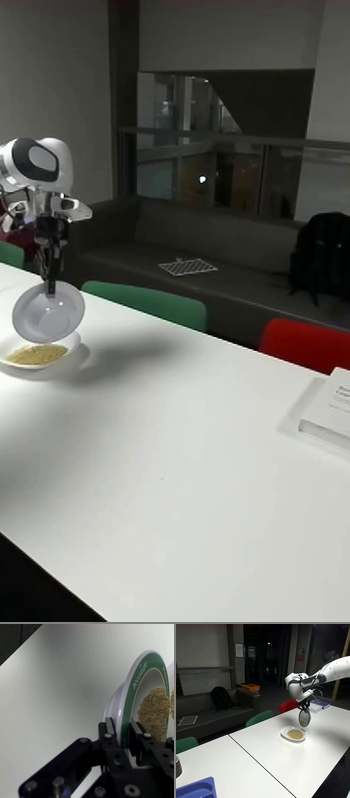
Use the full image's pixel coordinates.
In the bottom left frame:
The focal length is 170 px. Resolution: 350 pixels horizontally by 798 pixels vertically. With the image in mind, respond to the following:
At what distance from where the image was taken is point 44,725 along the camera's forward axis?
50.9 centimetres

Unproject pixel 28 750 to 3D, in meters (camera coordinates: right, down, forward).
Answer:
(-0.197, 0.133, 0.557)

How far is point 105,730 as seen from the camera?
14.2 cm

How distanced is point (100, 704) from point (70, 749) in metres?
0.300

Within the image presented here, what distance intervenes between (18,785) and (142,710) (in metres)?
0.564

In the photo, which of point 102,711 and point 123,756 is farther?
point 102,711

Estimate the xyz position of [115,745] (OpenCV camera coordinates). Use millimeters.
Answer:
(20, 24, 115)

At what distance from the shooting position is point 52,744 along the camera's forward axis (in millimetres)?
498

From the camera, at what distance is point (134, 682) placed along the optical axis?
15.3cm

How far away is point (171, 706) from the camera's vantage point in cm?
30.5

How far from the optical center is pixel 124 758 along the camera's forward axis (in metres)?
0.096

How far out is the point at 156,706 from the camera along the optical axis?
0.234 meters

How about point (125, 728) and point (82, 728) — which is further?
point (82, 728)

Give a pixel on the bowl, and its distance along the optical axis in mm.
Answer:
(134,681), 153 mm

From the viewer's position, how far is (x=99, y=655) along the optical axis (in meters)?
0.395

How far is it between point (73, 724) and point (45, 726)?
0.348 ft

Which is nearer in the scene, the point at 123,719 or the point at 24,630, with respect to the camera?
the point at 123,719

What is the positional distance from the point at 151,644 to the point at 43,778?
33.9 cm
